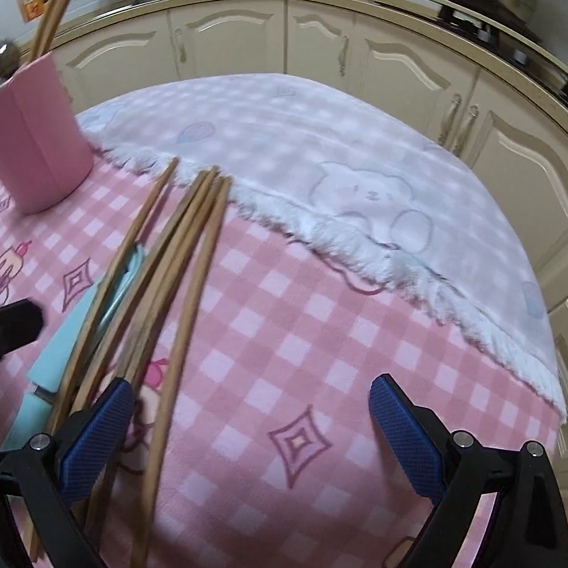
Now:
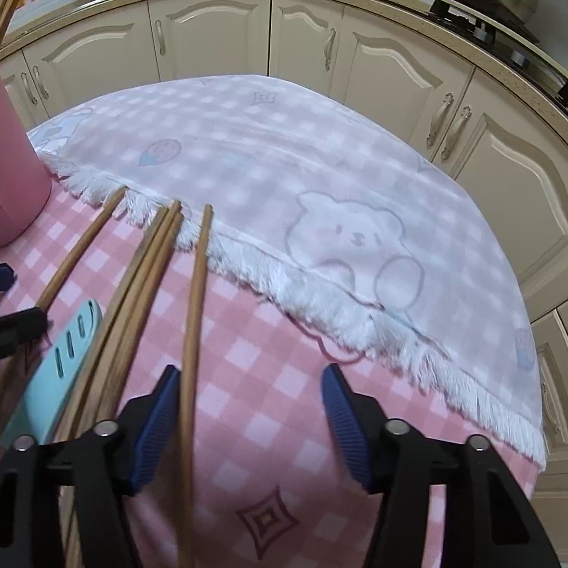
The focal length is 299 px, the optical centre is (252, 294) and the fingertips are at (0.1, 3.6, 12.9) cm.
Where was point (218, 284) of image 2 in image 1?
[253, 228]
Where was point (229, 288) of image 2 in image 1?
[262, 231]
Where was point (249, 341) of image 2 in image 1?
[280, 272]
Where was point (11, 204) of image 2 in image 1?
[58, 171]
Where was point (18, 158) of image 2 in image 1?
[67, 131]
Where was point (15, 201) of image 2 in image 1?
[62, 168]
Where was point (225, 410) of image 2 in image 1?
[260, 331]
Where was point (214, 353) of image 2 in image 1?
[250, 283]
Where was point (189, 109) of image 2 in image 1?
[219, 99]
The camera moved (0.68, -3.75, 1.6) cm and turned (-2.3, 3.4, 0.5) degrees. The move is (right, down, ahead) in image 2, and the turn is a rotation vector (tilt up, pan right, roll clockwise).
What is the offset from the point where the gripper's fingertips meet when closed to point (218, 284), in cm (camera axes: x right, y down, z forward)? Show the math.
In image 1: (253, 228)
Lens distortion: small
Without the rotation = (253, 228) rotated by (2.3, -3.4, -0.5) degrees = (235, 215)
Disparity in y = 215 - 284 = -69 px
Pixels from centre = 215 - 294 = -79 px
Depth = (focal length * move down - pixels from centre * move ahead) / disparity = (299 * (-3.75) - (-79) * 1.6) / (-69) = (-1121.25 - (-126.4)) / (-69) = -994.85 / (-69) = 14.4 cm
Right of the camera = (x - centre x) * depth / focal length = (218 - 252) * 14.4 / 299 = -1.6 cm
Down from the camera = (y - centre y) * depth / focal length = (284 - 294) * 14.4 / 299 = -0.5 cm
From the fingertips = (right, down, depth) - fingertips = (-1.6, -0.5, 14.4) - (0.1, 3.6, 12.9) = (-1.7, -4.1, 1.5) cm
Would closing now pinch that exact spot? no
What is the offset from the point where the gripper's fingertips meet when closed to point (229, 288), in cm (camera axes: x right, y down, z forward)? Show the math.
In image 1: (262, 231)
Lens distortion: small
Without the rotation = (262, 231) rotated by (2.3, -3.4, -0.5) degrees = (244, 218)
Disparity in y = 218 - 288 = -70 px
Pixels from centre = 218 - 294 = -76 px
Depth = (focal length * move down - pixels from centre * move ahead) / disparity = (299 * (-3.75) - (-76) * 1.6) / (-70) = (-1121.25 - (-121.6)) / (-70) = -999.65 / (-70) = 14.3 cm
Right of the camera = (x - centre x) * depth / focal length = (229 - 252) * 14.3 / 299 = -1.1 cm
Down from the camera = (y - centre y) * depth / focal length = (288 - 294) * 14.3 / 299 = -0.3 cm
From the fingertips = (right, down, depth) - fingertips = (-1.1, -0.3, 14.3) - (0.1, 3.6, 12.9) = (-1.2, -3.9, 1.4) cm
Would closing now pinch that exact spot? no
